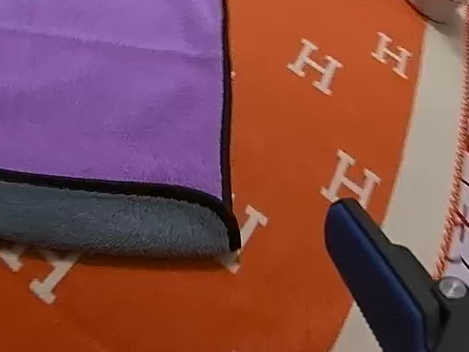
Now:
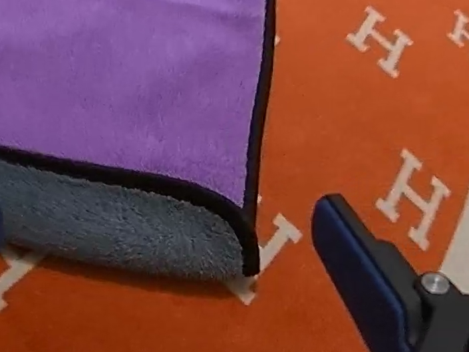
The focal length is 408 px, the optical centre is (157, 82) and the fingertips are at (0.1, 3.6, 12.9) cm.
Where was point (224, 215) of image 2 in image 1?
[213, 208]
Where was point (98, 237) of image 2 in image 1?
[123, 234]
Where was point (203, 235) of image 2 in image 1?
[199, 224]
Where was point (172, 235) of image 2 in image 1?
[177, 226]
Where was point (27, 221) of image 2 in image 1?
[69, 229]
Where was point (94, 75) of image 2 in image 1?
[96, 112]
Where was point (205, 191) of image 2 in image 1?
[195, 192]
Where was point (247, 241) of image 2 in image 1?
[231, 226]
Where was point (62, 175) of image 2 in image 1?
[90, 192]
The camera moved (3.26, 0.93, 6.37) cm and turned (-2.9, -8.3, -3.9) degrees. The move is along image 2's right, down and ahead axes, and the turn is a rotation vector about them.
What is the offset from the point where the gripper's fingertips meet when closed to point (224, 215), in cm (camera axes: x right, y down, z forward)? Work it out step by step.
Match in image 1: (213, 208)
Lens distortion: small
Corrected for the turn = (213, 208) rotated by (2.9, 8.3, 3.9) degrees = (265, 195)
Parallax in x = 265 - 224 = 41 px
Pixels from centre = 265 - 157 = 108 px
Depth = (focal length * move right - pixels from centre * move ahead) / parallax = (408 * 3.26 - 108 * 6.37) / 41 = (1330.08 - 687.96) / 41 = 642.12 / 41 = 15.7 cm
Right of the camera: about 2.7 cm
Down from the camera: about 5.4 cm
Offset = (right, down, depth) - fingertips = (2.7, 5.4, 15.7) - (0.1, 3.6, 12.9) = (2.6, 1.8, 2.8) cm
Between the fingers? no
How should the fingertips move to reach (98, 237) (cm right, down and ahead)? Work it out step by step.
Match in image 1: (123, 234)
Lens distortion: large, but it mostly cancels out here
Corrected for the turn = (123, 234) rotated by (2.9, 8.3, 3.9) degrees = (173, 210)
Parallax in x = 173 - 98 = 75 px
Pixels from centre = 173 - 157 = 16 px
Depth = (focal length * move right - pixels from centre * move ahead) / parallax = (408 * 3.26 - 16 * 6.37) / 75 = (1330.08 - 101.92) / 75 = 1228.16 / 75 = 16.4 cm
Right of the camera: about -2.5 cm
Down from the camera: about 6.6 cm
Offset = (right, down, depth) - fingertips = (-2.5, 6.6, 16.4) - (0.1, 3.6, 12.9) = (-2.6, 3.0, 3.5) cm
Between the fingers? no
